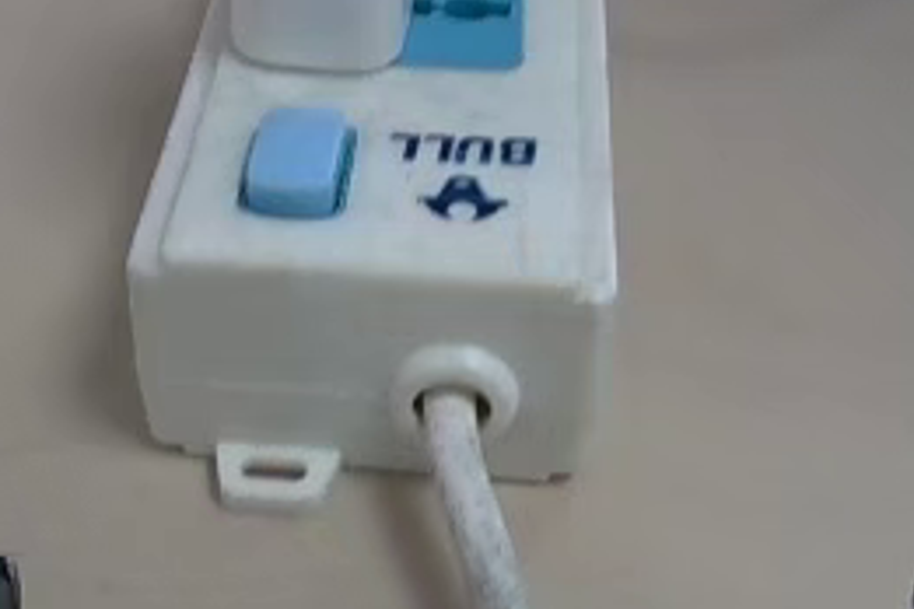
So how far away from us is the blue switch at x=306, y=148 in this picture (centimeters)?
16.3 cm

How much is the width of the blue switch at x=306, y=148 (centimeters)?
1.2 cm

